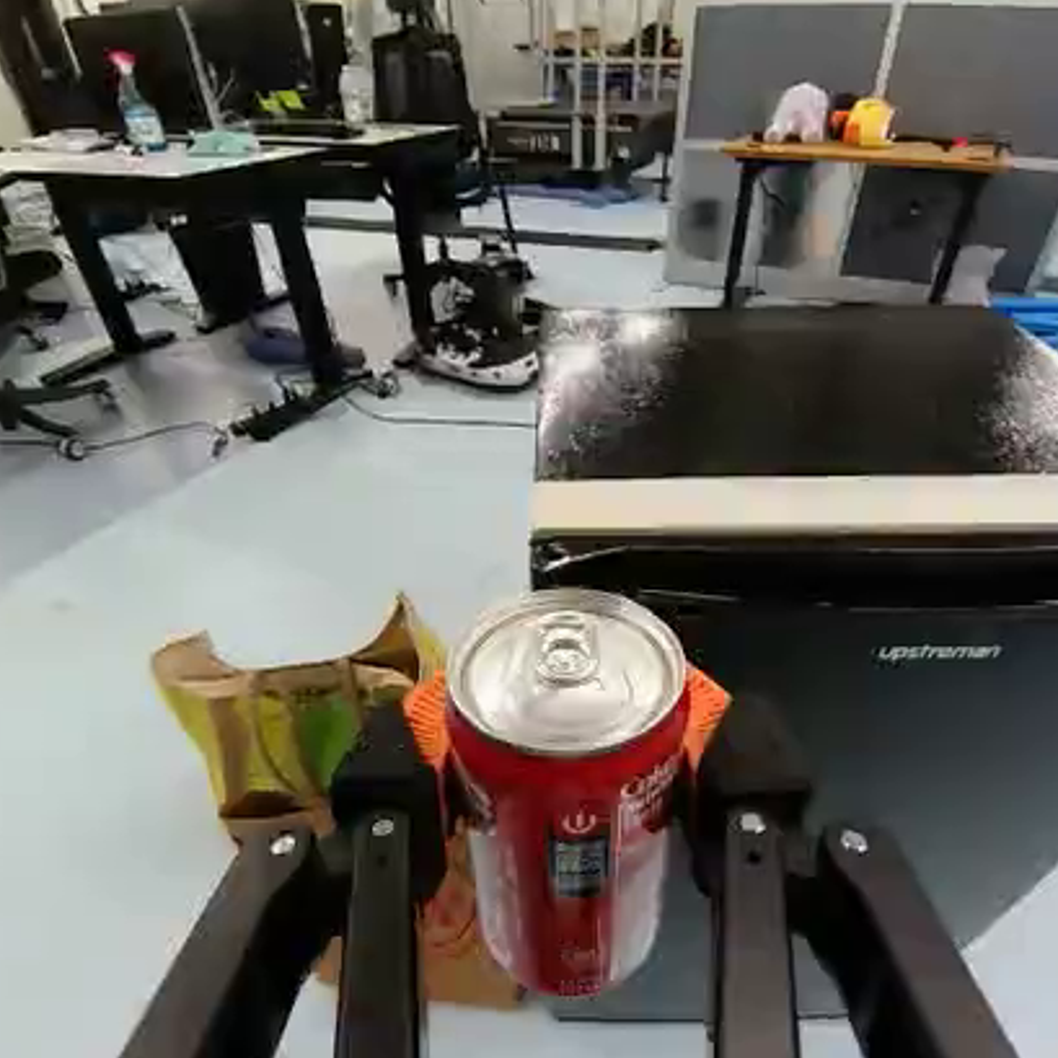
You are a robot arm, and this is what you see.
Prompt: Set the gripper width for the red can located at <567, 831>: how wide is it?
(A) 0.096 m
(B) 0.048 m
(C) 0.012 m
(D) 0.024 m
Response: B

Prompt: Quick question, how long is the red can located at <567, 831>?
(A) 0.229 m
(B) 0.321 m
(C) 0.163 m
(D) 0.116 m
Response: D

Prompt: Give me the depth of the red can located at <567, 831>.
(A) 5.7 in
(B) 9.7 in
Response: A

